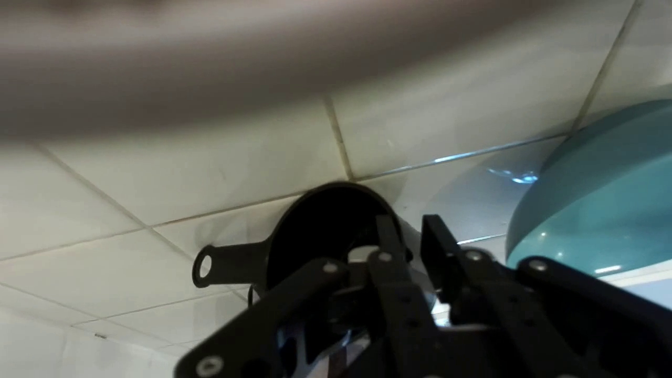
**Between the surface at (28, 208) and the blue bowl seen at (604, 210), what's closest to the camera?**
surface at (28, 208)

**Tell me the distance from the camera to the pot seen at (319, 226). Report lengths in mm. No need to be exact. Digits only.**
198

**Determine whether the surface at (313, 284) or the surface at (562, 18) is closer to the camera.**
surface at (313, 284)

